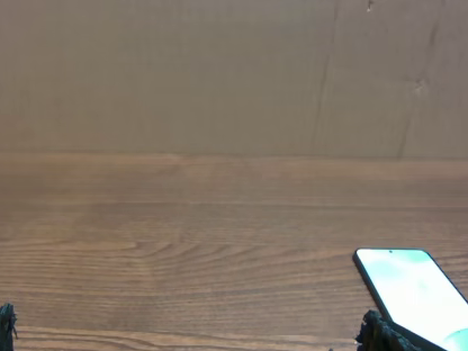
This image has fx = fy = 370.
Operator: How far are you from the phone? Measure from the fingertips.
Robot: approx. 30.1 centimetres
